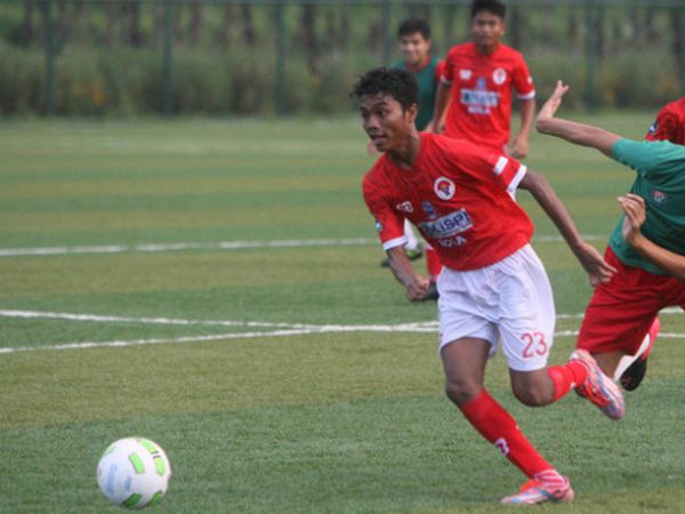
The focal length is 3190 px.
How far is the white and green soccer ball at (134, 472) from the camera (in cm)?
1202.3
